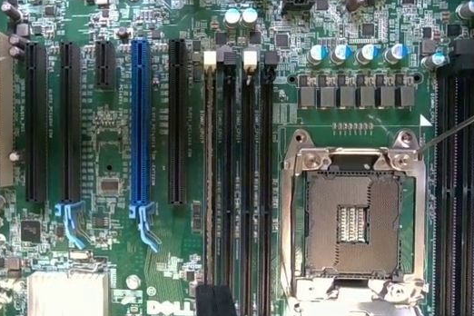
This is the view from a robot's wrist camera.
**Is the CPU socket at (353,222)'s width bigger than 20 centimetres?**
No

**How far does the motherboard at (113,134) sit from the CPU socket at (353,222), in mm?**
143 millimetres

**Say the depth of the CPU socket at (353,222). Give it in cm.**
19.5 centimetres

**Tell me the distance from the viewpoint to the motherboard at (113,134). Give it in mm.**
205 millimetres

